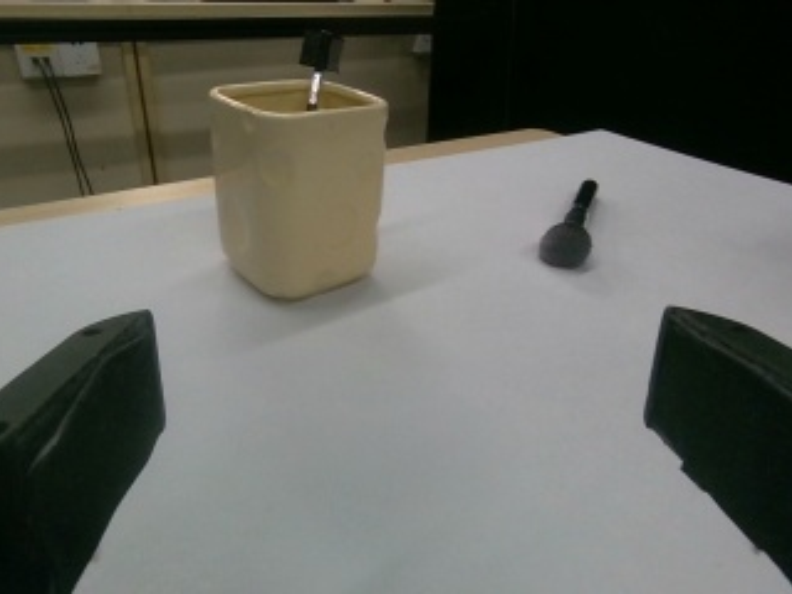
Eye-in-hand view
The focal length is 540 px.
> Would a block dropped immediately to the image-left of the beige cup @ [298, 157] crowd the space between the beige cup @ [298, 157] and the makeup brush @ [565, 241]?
No
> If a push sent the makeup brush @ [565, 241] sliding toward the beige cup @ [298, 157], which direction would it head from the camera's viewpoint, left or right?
Left
